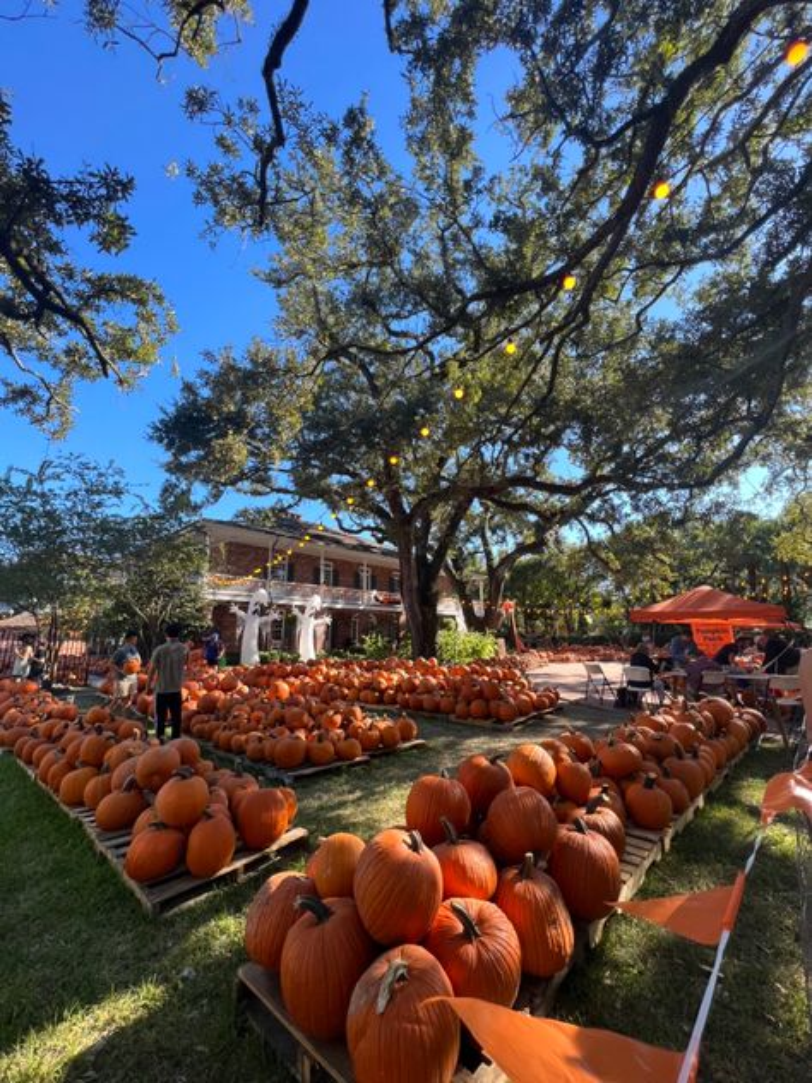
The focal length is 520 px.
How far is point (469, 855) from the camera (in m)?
2.381
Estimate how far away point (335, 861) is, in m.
2.406
